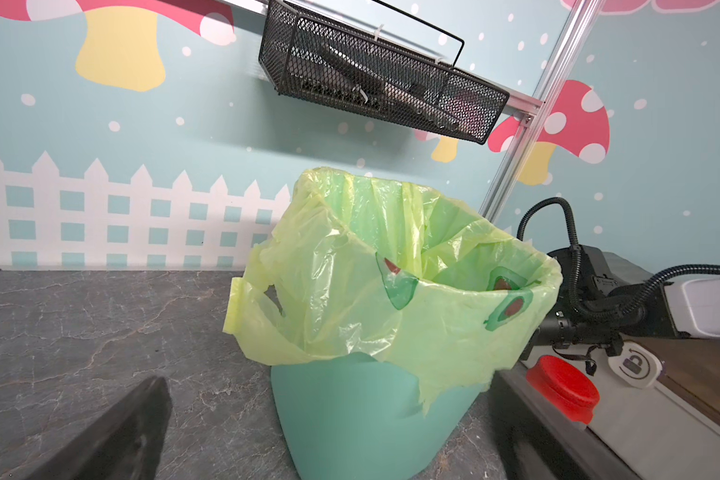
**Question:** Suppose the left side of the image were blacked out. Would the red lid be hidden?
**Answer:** No.

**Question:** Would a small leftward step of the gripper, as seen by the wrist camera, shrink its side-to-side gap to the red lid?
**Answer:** No.

